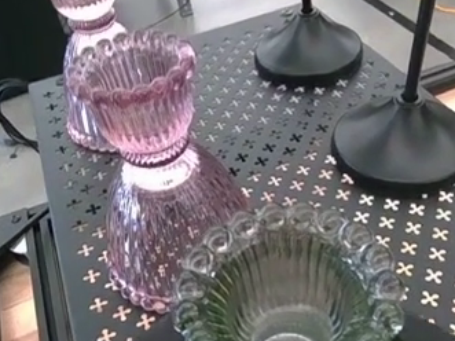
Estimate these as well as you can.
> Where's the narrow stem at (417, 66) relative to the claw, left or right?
Should be right.
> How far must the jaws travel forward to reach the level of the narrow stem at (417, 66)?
Estimated 0.111 metres.
